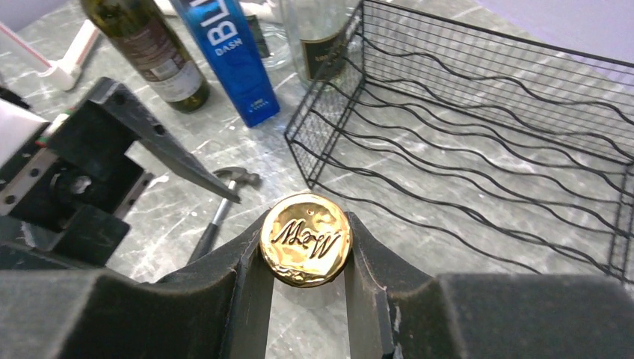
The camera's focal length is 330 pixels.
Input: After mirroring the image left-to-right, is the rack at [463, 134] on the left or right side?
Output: left
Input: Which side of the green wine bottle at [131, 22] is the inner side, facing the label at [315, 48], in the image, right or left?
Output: right
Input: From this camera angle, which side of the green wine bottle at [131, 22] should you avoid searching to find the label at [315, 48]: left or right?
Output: left
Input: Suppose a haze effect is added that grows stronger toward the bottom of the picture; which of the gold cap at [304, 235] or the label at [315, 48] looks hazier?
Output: the gold cap
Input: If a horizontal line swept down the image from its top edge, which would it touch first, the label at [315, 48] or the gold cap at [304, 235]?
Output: the label
